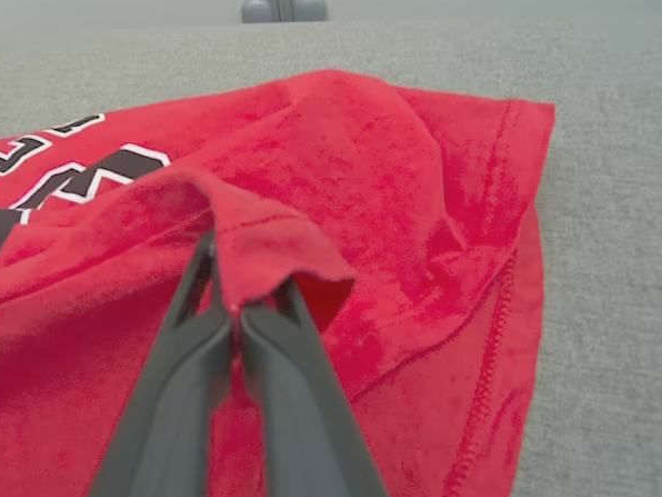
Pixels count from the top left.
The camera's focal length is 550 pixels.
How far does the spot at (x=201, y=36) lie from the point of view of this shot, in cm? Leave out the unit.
35.0
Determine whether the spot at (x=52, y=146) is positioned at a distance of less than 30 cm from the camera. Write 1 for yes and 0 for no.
1
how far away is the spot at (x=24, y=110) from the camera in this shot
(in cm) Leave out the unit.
29.4
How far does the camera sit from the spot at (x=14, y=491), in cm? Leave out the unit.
14.7
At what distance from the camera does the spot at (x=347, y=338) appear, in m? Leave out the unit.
0.175
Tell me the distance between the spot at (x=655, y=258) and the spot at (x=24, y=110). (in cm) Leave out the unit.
31.2
